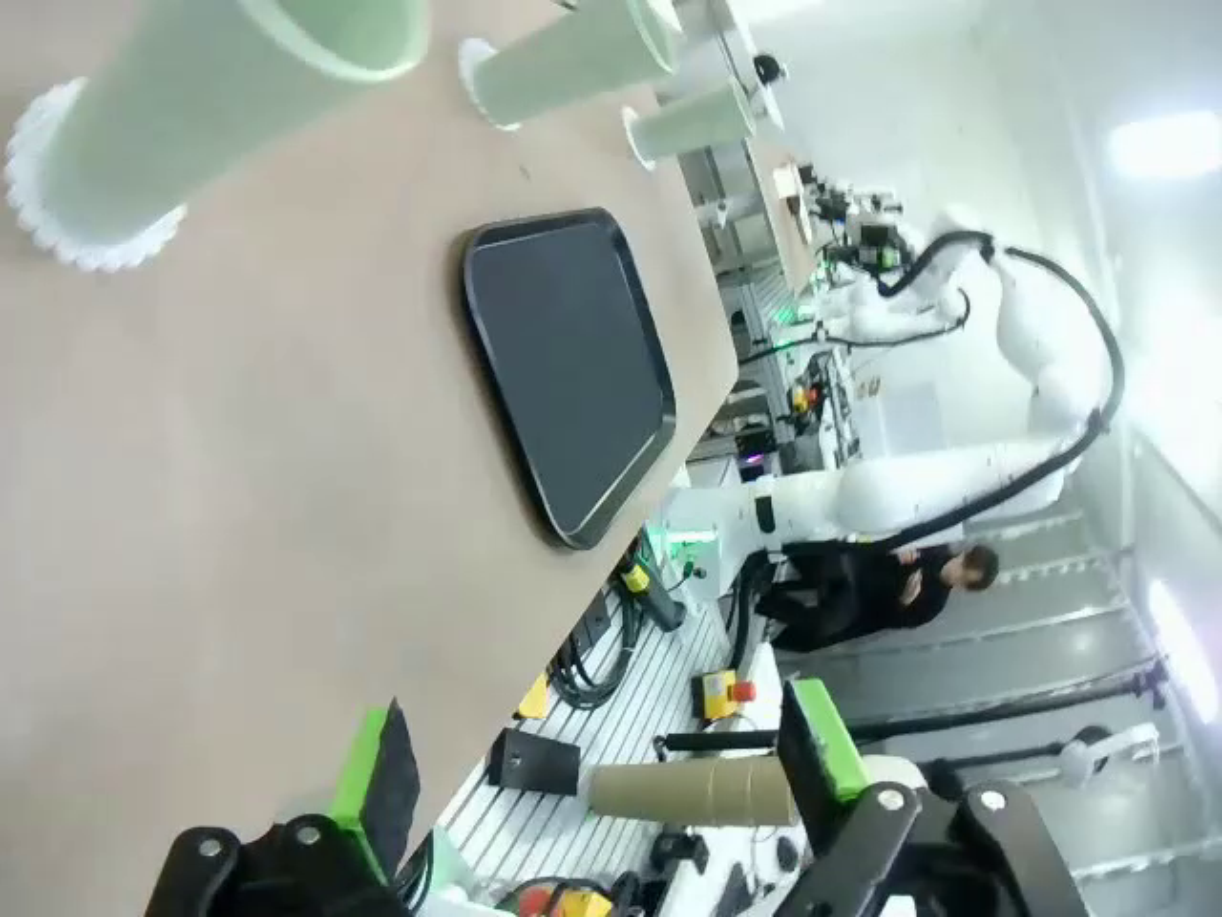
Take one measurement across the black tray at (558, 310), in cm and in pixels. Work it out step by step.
Actual size ≈ 26.1 cm
Opposite edges: (527, 221), (624, 501)
Apparent size = √((624 - 527)² + (501 - 221)²) = 296 px
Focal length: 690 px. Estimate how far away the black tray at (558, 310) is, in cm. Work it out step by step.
Depth = focal length × actual size / apparent size = 690 × 26.1 / 296 = 60.8 cm
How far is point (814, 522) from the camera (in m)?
1.006
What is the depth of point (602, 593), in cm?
87.2
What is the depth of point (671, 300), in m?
0.885
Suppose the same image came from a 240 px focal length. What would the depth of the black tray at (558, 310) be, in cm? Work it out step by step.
Depth = focal length × actual size / apparent size = 240 × 26.1 / 296 = 21.2 cm
